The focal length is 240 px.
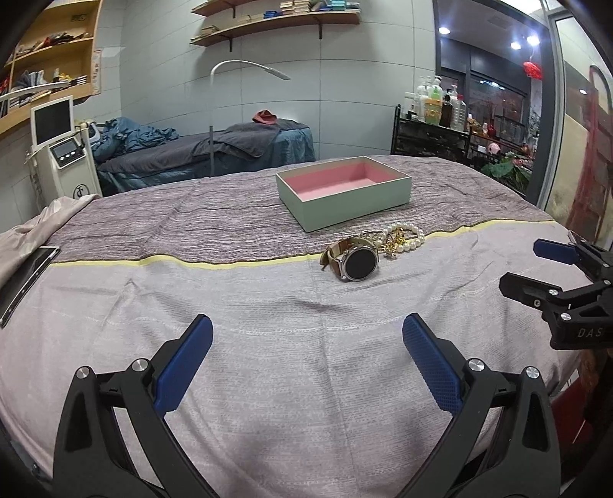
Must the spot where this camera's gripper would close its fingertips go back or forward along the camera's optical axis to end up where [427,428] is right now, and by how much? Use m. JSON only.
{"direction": "back", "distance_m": 0.020}

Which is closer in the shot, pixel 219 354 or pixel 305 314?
pixel 219 354

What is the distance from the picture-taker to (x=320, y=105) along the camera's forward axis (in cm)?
134.5

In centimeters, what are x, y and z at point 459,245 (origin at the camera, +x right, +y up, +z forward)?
(20.3, 0.2, 26.5)

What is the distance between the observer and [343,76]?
1.187m

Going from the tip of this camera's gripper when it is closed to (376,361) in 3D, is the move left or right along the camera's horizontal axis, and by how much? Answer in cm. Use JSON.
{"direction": "right", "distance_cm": 5.5}

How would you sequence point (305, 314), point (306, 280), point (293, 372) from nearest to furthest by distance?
point (293, 372) < point (305, 314) < point (306, 280)

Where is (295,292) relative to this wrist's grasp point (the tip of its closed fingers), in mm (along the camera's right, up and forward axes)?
(-10, -11, 103)

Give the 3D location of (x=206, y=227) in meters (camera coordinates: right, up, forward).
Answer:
(-0.160, 0.032, 0.356)

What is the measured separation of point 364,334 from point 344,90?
151.7 cm

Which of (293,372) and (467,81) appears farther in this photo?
(467,81)

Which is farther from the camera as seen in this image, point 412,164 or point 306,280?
point 412,164

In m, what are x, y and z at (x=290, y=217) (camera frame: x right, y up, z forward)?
(-0.024, 0.048, 0.379)

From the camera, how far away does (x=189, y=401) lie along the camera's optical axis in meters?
0.133

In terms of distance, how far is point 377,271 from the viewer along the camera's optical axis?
9.94 inches

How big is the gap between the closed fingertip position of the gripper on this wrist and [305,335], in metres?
0.071

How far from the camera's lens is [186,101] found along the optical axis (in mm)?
1541

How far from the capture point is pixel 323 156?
5.043 ft

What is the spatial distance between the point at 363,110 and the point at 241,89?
0.889 m

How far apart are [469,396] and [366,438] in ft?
0.353

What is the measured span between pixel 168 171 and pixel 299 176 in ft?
3.274

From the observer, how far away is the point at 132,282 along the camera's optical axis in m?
0.242

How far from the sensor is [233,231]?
352mm

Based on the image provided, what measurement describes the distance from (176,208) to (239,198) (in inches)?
5.19

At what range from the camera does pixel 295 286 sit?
0.244 metres

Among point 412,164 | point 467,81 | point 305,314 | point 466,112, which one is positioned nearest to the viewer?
point 305,314

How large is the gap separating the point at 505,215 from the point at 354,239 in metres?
0.374
